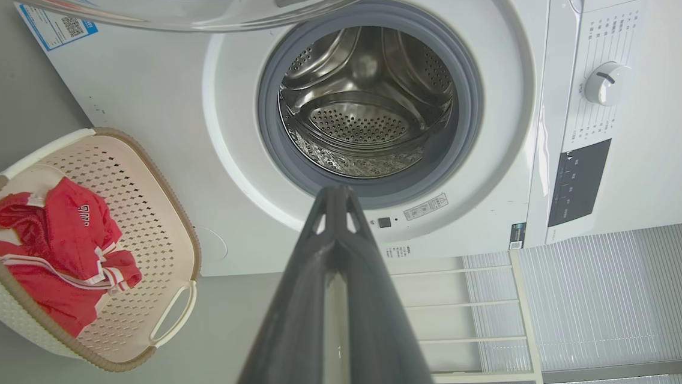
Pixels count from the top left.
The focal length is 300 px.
Which lies at the greater depth: the cream perforated basket at (x=157, y=205) or the spot at (x=436, y=279)?
Answer:
spot at (x=436, y=279)
whats closer to the camera the spot at (x=549, y=131) or the spot at (x=173, y=210)
Answer:
spot at (x=549, y=131)
If I'm looking through this camera, how far away is the spot at (x=263, y=213)? [m]
Answer:
0.570
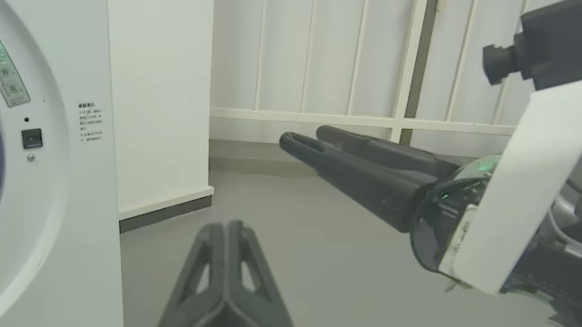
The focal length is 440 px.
Which lies at the greater depth: the railing at (x=420, y=14) or the spot at (x=5, y=258)?
Answer:
railing at (x=420, y=14)
whats closer to the camera the spot at (x=297, y=188) or the spot at (x=401, y=48)
Answer:
spot at (x=297, y=188)
If I'm looking through this camera, how far away is the spot at (x=150, y=158)? [m]
Answer:
1.289
